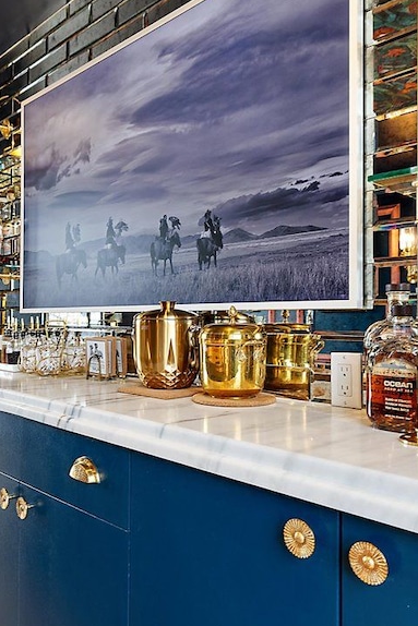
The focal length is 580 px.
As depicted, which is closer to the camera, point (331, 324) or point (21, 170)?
point (331, 324)

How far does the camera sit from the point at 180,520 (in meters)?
0.96

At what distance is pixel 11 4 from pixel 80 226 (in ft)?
3.10

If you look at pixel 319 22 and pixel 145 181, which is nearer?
pixel 319 22

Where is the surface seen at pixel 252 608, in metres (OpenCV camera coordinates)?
(0.06, 0.42, 0.83)

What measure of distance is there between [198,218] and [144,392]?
1.66ft

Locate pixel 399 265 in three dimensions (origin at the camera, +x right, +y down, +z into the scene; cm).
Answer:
(38, -9, 117)

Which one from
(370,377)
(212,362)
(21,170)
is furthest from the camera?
(21,170)

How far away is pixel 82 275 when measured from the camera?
2.02 meters

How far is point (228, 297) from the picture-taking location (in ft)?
4.91

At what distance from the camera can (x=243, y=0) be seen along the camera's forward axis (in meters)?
1.45

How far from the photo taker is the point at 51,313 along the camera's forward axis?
2178 mm

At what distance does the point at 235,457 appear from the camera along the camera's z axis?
855 millimetres

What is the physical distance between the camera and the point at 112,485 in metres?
1.10

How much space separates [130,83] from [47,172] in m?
0.56

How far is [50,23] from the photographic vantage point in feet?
7.38

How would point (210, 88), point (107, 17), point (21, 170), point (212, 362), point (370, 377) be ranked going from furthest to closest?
1. point (21, 170)
2. point (107, 17)
3. point (210, 88)
4. point (212, 362)
5. point (370, 377)

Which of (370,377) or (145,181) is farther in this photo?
(145,181)

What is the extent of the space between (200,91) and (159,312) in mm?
631

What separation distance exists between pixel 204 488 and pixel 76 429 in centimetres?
37

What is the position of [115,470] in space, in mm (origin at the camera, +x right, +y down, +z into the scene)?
(-180, 300, 1097)

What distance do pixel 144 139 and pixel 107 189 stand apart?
238 mm

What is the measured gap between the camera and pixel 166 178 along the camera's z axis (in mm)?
1679
